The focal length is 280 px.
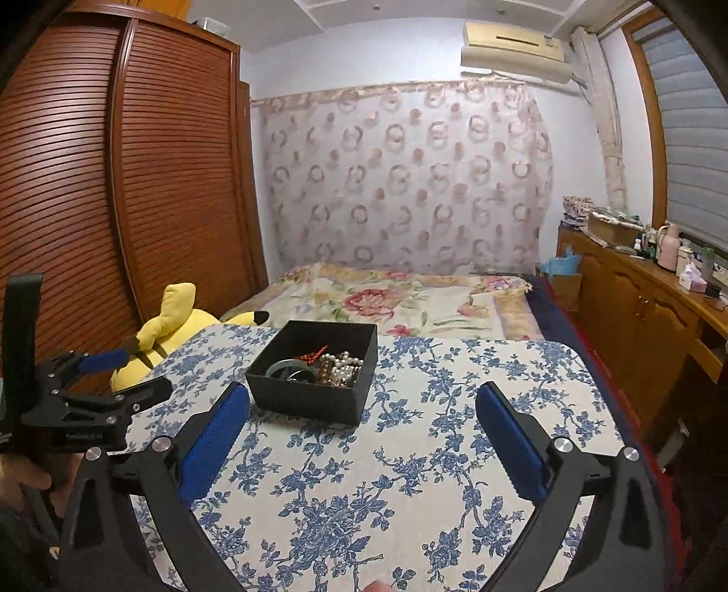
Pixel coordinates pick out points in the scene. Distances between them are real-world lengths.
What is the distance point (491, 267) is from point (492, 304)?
1.05 meters

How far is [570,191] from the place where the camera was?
63.70 inches

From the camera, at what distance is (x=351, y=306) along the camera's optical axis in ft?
3.98

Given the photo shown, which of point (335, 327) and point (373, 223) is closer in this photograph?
point (335, 327)

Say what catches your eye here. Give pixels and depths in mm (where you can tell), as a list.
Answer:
- louvred wardrobe [114, 182]
- bed [401, 301]: 1240 mm

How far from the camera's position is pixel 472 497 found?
188mm

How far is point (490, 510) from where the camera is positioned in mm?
172

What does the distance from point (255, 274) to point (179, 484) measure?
1.54 meters

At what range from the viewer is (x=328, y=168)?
6.586 feet

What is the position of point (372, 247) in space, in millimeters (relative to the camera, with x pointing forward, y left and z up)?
(2207, -83, 474)

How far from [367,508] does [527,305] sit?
1163 millimetres

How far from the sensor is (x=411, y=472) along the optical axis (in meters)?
0.22

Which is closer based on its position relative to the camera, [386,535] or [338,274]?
[386,535]

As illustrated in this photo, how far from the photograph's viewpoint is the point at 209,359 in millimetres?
414

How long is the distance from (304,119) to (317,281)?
147.3cm

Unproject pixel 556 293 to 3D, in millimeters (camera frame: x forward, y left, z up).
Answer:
(1488, -1246, 92)

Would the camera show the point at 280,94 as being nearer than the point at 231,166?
No

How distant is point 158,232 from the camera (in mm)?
794
